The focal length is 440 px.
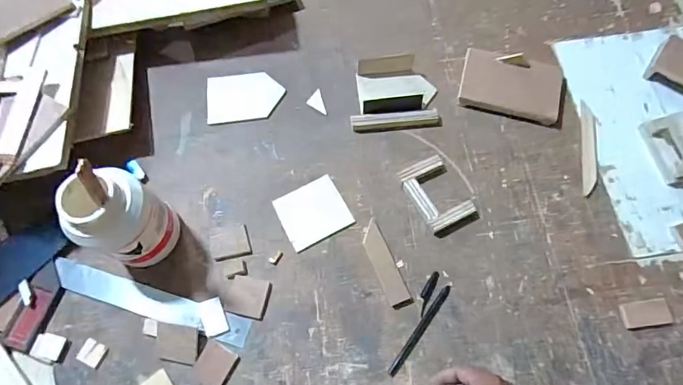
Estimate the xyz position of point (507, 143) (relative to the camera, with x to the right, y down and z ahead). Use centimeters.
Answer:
(25.1, -7.4, 65.9)

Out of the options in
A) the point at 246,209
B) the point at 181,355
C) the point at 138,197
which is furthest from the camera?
the point at 246,209

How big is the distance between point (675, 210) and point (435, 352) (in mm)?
399

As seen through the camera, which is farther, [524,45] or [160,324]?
[524,45]

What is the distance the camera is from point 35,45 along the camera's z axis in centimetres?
60.1

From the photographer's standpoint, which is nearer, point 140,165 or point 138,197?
point 138,197

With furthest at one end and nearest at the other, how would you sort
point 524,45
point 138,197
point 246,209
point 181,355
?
1. point 524,45
2. point 246,209
3. point 181,355
4. point 138,197

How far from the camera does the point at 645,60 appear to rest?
2.283 feet

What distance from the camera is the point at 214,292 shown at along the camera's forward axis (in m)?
0.586

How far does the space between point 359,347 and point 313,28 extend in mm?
513

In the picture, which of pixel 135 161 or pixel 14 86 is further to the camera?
pixel 135 161

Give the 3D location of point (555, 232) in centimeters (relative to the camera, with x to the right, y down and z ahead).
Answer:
(30.0, 5.7, 61.0)

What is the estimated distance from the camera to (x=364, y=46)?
72.5cm

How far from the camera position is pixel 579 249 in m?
0.599

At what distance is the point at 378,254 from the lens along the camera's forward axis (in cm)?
60.2

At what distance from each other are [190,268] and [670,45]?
2.652ft

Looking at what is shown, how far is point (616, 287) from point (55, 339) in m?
0.746

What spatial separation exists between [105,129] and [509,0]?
2.226ft

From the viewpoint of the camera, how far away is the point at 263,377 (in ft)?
1.806

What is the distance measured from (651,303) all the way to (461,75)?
0.411 meters

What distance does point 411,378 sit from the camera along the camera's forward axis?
54.7 cm

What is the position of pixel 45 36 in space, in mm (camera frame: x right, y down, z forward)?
(-413, -217, 606)

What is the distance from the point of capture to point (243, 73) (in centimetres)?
71.0
